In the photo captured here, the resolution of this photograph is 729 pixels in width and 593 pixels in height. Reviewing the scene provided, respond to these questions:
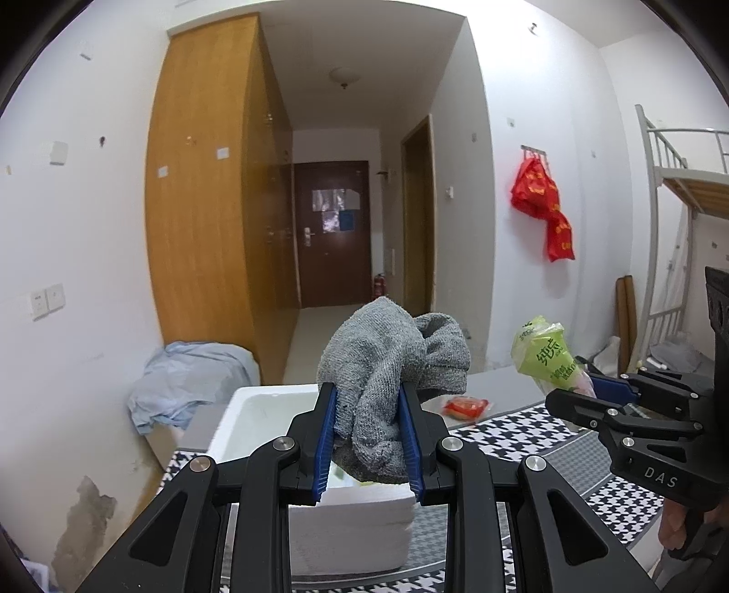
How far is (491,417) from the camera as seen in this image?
0.466 m

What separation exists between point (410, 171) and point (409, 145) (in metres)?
0.274

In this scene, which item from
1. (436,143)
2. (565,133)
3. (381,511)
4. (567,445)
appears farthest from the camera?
(436,143)

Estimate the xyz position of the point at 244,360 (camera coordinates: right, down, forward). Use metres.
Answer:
(-0.602, 0.212, 1.285)

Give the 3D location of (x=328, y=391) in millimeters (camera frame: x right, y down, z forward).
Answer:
(-15, 30, 109)

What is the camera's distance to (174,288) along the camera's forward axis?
121.4cm

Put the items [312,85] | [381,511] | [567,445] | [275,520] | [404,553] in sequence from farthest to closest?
[312,85], [567,445], [404,553], [381,511], [275,520]

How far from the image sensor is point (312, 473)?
0.070 m

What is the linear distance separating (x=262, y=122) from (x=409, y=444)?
6.549 feet

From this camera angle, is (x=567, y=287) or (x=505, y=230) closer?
(x=505, y=230)

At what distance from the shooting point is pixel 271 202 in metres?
1.937

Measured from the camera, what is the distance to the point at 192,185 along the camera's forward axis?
107.8cm

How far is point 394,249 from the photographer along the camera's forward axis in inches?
127.65

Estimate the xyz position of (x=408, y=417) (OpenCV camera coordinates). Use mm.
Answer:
(15, 35, 94)

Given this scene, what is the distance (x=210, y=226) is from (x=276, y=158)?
4.239 feet

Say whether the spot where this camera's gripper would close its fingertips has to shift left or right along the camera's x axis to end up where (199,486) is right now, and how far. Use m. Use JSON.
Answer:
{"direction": "left", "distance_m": 0.044}

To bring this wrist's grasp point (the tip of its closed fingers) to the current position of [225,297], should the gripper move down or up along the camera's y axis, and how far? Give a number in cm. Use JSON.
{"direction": "up", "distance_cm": 13.3}

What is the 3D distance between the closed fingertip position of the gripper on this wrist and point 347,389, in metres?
0.021

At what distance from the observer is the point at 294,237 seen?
140.87 inches

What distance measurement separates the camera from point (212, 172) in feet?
3.545

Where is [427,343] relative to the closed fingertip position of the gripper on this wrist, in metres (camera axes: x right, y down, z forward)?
(0.029, -0.022, 0.002)

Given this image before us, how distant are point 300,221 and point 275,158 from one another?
1.482m

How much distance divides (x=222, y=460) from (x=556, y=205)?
1669mm

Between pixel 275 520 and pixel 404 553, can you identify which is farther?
pixel 404 553

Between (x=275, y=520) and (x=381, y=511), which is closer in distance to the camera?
(x=275, y=520)

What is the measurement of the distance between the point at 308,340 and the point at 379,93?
268.1cm

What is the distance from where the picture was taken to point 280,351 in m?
2.035
